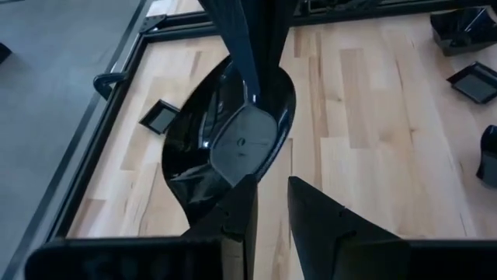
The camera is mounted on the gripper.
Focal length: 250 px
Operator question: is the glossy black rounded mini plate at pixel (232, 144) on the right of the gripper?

No.

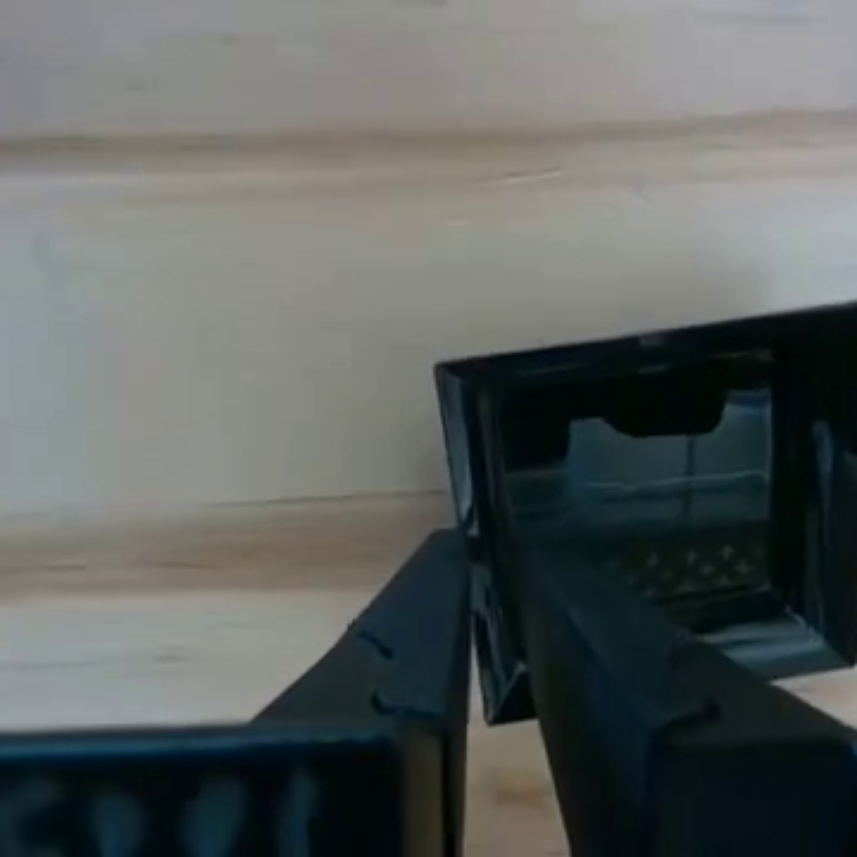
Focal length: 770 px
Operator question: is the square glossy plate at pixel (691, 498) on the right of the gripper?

Yes.

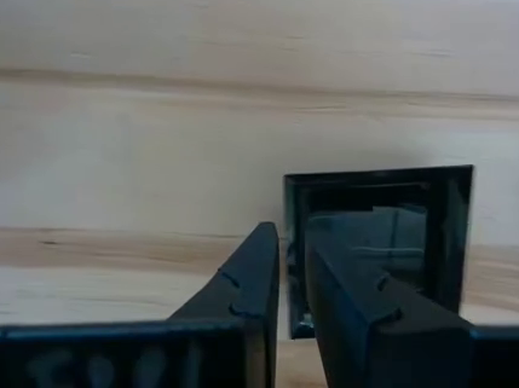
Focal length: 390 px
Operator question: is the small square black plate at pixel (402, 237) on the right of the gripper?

Yes.

